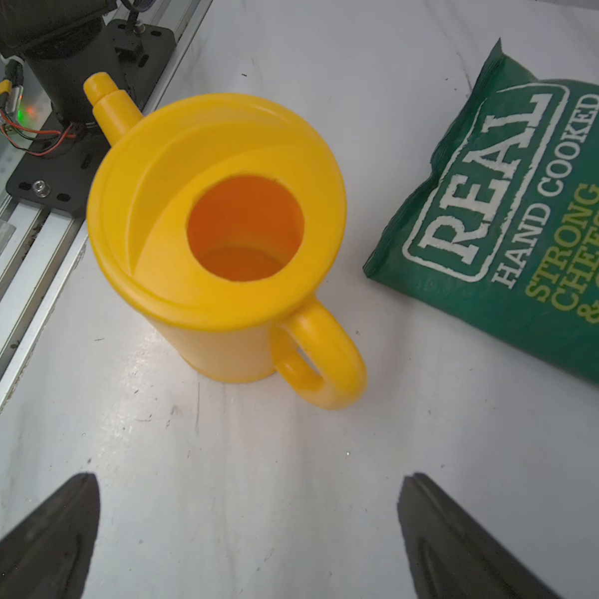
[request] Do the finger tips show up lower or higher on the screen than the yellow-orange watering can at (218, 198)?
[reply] Lower
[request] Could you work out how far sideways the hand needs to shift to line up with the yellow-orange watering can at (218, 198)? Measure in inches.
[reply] 0.5 inches to the left
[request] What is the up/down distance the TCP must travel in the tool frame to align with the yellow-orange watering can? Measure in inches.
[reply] 2.5 inches up
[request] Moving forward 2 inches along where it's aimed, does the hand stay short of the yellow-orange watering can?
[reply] Yes
